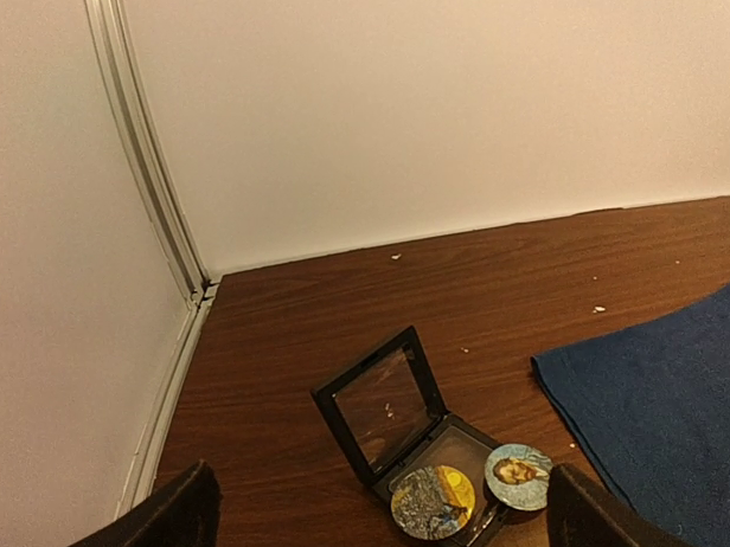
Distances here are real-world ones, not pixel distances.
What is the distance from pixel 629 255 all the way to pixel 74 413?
1.718 ft

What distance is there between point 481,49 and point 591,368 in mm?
343

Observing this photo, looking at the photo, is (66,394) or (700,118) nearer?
(66,394)

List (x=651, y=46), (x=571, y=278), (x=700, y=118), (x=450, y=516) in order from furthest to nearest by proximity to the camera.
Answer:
1. (x=700, y=118)
2. (x=651, y=46)
3. (x=571, y=278)
4. (x=450, y=516)

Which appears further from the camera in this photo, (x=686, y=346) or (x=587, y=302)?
(x=587, y=302)

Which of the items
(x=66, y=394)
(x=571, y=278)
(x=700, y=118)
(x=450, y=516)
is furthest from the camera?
(x=700, y=118)

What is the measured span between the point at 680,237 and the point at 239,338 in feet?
1.629

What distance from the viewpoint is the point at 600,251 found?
1.214 ft

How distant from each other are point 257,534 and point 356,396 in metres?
0.103

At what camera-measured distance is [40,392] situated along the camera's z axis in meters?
0.198

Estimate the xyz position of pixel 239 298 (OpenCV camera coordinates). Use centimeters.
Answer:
(-13.2, 2.6, 40.7)

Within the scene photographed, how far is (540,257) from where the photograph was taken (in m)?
0.379

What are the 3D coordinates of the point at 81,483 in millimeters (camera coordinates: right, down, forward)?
(-202, 145, 205)

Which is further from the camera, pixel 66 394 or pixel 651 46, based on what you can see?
pixel 651 46

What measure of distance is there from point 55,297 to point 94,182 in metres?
0.127

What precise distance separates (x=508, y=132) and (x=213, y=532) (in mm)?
462

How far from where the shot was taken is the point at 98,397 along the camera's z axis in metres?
0.262

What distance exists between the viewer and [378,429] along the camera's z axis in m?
0.209

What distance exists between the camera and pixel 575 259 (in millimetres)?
365

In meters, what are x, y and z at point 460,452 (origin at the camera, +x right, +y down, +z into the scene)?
(0.054, 0.103, 0.209)

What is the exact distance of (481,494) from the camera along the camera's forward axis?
0.595 feet

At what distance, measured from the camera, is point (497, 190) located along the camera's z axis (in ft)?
1.507

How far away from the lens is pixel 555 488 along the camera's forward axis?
84 mm
